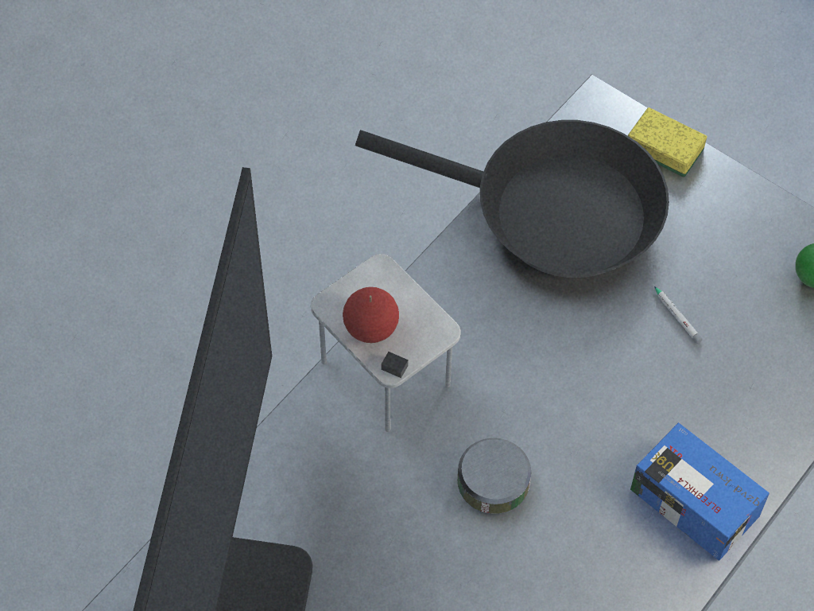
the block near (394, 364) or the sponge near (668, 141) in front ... block
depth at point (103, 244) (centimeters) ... 307
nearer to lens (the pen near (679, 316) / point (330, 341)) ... pen near (679, 316)
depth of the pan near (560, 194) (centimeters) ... 228
